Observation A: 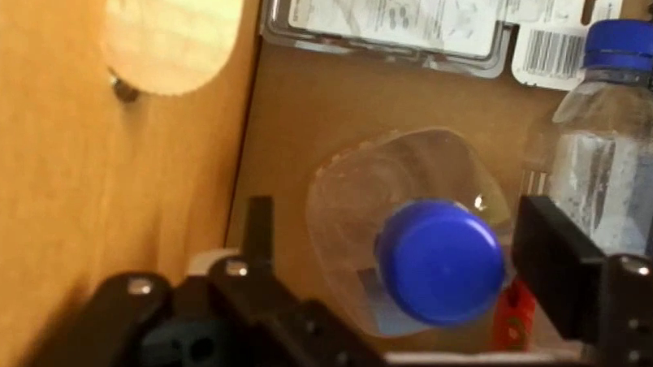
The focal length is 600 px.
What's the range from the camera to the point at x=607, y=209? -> 26.8 centimetres
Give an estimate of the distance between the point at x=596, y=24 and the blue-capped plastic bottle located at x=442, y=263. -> 19.1 centimetres
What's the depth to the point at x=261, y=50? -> 32.1 centimetres
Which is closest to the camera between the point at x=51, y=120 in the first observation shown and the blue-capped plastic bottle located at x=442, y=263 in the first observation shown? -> the point at x=51, y=120 in the first observation shown
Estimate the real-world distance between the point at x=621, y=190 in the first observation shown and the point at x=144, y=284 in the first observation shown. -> 22.5 centimetres
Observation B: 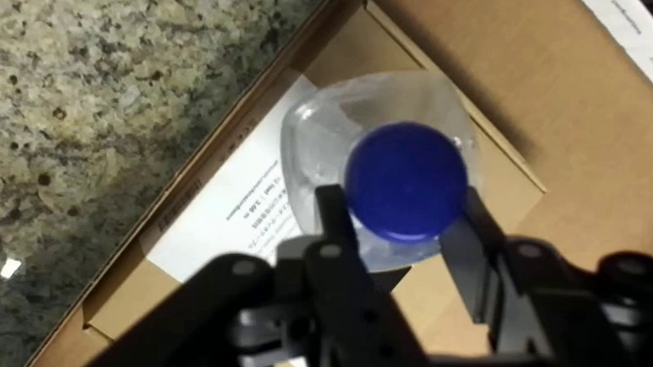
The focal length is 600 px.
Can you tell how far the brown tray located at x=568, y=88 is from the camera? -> 38.8 centimetres
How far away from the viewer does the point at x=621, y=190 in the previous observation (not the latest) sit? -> 26.6 centimetres
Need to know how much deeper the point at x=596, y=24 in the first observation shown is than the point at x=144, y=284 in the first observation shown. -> 17.0 centimetres
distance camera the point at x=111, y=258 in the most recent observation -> 33.3 centimetres
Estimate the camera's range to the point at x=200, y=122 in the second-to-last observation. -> 21.0 centimetres
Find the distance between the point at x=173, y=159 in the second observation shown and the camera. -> 33.6 centimetres
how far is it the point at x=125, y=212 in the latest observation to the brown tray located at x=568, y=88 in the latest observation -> 28.4 centimetres
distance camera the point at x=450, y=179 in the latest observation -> 15.6 centimetres
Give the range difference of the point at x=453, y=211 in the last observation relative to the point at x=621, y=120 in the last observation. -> -24.8 centimetres
